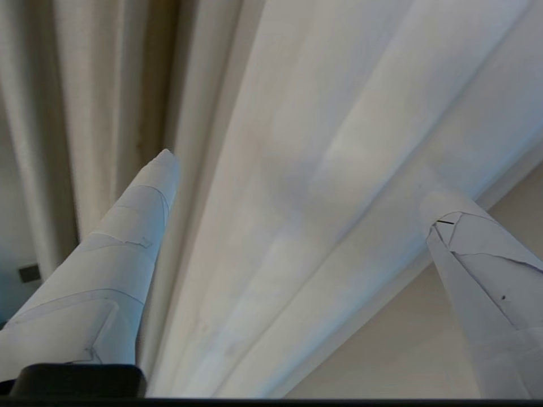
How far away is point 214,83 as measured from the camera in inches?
11.16

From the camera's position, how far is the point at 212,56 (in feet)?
0.889

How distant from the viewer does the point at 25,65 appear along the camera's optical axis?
395 mm

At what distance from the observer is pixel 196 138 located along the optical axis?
1.057 feet

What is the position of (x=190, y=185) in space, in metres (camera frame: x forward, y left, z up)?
(0.364, 0.081, 0.018)

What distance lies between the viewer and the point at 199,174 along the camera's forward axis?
0.351 meters

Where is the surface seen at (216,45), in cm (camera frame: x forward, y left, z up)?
(26.6, 4.0, 11.5)

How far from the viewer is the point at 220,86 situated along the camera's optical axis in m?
0.283

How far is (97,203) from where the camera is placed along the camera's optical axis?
406 mm

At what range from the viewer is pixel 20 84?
1.330ft
